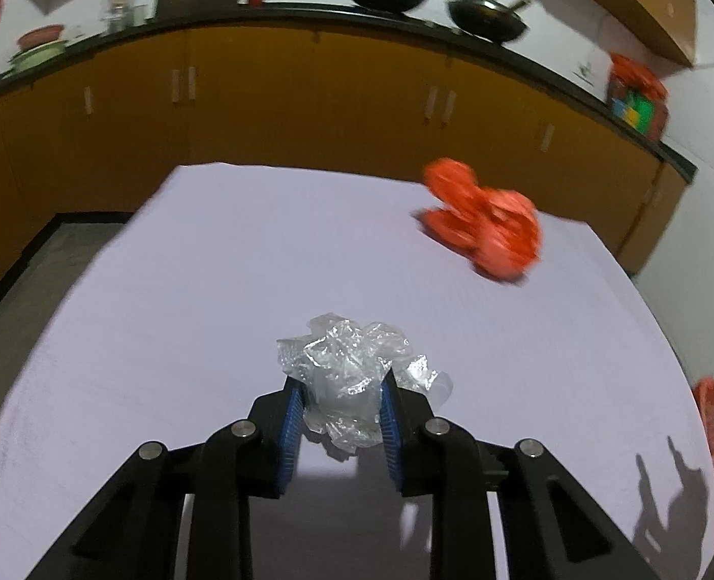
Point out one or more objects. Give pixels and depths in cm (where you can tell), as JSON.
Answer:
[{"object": "clear plastic wad", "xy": [350, 366]}, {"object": "table", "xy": [200, 284], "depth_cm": 18.6}]

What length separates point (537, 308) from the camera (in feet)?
0.754

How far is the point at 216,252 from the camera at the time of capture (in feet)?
0.696

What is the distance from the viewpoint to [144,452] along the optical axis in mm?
59

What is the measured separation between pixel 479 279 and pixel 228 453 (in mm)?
229

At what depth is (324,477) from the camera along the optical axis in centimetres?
11.9

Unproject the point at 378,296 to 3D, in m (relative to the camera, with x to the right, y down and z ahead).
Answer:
(0.014, 0.004, 0.209)

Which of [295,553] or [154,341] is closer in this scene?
[295,553]

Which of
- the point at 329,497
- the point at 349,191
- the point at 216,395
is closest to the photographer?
the point at 329,497

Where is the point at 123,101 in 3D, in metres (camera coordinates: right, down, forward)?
(-0.742, -0.613, 0.656)

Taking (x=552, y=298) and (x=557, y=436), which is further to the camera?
(x=552, y=298)

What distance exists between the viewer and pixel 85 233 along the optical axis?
0.952 metres

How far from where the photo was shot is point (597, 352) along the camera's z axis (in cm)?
20.3

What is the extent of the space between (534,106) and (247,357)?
1074 millimetres

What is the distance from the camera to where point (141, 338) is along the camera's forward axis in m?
0.147

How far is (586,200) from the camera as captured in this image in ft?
3.235

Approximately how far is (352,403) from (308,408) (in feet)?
0.059

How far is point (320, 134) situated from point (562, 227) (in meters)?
0.726
